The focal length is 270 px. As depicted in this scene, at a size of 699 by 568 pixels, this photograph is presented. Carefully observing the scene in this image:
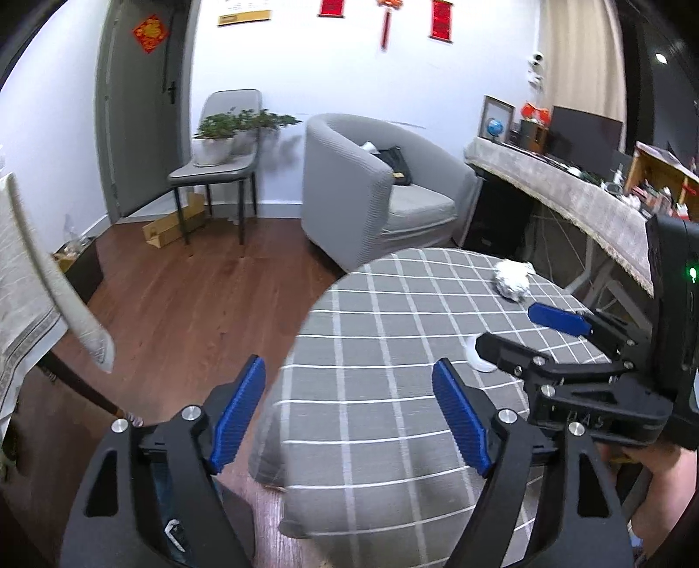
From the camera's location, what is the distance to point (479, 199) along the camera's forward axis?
4.493ft

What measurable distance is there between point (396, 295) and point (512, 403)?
16.7cm

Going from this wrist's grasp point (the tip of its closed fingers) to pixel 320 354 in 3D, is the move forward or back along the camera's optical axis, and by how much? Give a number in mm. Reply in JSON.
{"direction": "forward", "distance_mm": 89}

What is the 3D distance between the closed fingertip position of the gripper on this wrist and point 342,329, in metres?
0.115

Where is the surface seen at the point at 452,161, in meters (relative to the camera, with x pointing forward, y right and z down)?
(1.133, 0.509, -0.624)

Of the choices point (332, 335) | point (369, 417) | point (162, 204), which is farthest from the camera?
point (162, 204)

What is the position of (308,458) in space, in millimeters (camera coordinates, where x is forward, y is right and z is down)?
(148, -26, 110)

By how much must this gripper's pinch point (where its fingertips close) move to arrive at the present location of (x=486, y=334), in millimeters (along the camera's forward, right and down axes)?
(13, 83, -8)

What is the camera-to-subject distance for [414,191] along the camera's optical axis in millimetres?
1189

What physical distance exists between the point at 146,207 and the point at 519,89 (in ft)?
9.783

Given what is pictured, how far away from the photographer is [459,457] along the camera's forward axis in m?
0.154

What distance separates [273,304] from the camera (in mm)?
1017

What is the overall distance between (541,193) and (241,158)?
143.7 centimetres

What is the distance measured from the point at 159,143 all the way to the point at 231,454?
2702 millimetres

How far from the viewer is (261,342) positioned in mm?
865

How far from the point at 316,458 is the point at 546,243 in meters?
1.748

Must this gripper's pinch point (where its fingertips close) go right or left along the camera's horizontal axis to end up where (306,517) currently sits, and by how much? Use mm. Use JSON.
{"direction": "left", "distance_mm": 25}

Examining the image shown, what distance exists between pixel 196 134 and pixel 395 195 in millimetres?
1003

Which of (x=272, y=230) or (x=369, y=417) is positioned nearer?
(x=369, y=417)

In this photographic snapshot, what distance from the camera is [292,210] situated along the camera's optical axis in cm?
161.9

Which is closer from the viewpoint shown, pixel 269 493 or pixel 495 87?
pixel 269 493

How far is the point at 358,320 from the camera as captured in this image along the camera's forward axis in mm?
257

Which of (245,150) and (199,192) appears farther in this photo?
(199,192)

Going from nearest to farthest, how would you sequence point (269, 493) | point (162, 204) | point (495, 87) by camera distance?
point (269, 493), point (495, 87), point (162, 204)

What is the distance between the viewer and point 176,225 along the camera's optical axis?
50.76 inches

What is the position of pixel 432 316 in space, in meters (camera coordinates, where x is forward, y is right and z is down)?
(0.272, 0.089, 0.029)

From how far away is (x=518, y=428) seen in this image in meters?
0.065
